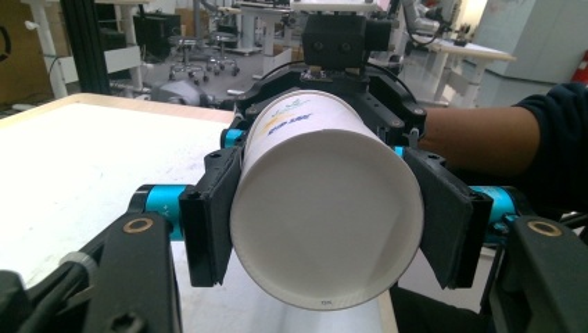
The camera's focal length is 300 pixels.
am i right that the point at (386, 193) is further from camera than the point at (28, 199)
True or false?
False.
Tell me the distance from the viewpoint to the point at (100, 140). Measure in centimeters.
42.3 cm.
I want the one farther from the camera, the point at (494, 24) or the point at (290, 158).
The point at (494, 24).
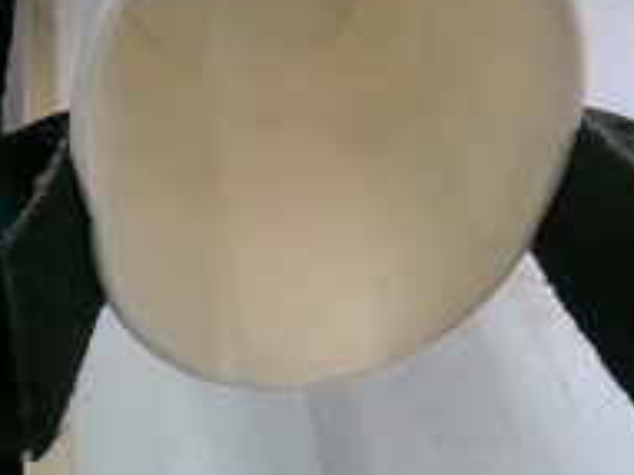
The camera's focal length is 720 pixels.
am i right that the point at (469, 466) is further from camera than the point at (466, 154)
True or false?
True.
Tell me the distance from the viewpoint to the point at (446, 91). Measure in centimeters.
11.3 cm.
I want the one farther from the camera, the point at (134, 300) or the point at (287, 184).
The point at (287, 184).
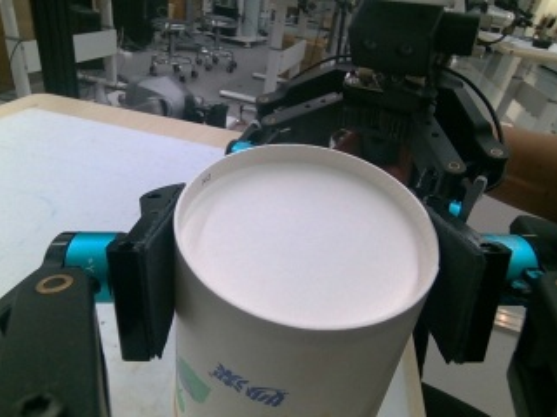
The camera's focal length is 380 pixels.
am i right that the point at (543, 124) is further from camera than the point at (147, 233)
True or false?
True.
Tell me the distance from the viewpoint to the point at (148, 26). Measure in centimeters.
383.7 cm.
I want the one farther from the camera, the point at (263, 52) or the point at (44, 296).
The point at (263, 52).
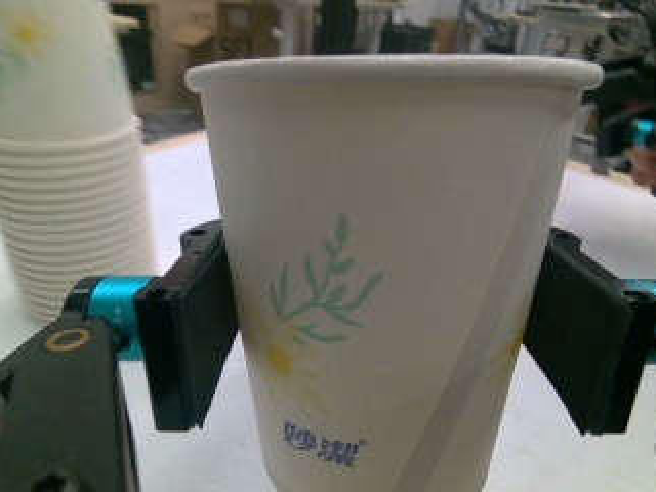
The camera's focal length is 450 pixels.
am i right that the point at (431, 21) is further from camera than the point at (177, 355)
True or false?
True.
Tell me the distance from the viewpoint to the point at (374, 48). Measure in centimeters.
280.0 cm.
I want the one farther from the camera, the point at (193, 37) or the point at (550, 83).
The point at (193, 37).
